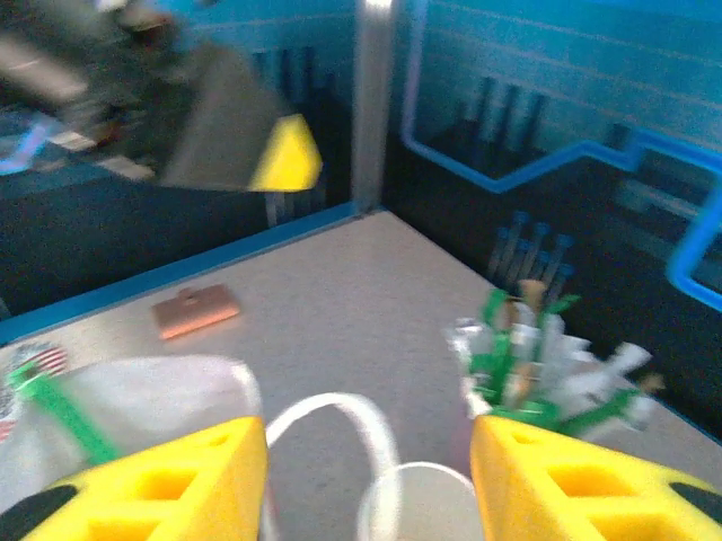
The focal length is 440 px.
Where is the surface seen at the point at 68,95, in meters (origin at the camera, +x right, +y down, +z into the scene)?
(-0.112, -0.069, 0.166)

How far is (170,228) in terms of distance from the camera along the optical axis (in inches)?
27.94

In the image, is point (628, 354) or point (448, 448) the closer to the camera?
point (628, 354)

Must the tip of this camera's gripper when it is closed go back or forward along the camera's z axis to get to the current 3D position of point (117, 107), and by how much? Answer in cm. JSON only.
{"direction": "forward", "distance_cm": 6.8}

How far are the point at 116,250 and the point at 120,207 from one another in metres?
0.072

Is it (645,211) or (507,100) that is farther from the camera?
(507,100)

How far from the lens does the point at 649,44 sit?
45.6cm

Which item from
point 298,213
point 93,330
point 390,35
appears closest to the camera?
point 93,330

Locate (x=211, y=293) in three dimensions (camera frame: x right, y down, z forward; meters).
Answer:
(-0.223, 0.027, 0.651)

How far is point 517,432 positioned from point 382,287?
24.60 inches

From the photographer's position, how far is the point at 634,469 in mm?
67

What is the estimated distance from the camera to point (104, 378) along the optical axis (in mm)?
243

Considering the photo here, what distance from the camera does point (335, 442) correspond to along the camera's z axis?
495 mm

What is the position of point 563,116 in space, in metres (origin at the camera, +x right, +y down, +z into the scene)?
(0.254, -0.201, 0.555)

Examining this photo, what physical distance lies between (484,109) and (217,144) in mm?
561

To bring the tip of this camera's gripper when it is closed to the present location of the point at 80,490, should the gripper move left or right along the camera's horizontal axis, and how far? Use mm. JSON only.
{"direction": "left", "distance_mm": 42}

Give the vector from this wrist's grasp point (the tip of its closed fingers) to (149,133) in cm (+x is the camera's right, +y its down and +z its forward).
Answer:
(-8.4, -9.0, 7.7)

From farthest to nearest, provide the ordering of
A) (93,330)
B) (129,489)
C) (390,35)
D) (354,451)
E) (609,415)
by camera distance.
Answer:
(390,35)
(93,330)
(354,451)
(609,415)
(129,489)

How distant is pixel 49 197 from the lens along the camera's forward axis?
57.7 cm

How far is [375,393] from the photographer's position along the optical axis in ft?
1.801

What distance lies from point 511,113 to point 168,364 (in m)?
0.556

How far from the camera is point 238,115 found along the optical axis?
174mm

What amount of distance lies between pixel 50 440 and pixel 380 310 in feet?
1.568

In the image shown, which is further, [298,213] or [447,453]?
[298,213]

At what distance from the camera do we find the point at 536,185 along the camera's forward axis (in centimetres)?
61.9

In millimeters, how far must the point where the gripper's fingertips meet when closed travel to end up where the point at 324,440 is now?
434

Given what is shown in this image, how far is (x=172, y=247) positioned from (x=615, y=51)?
674 mm
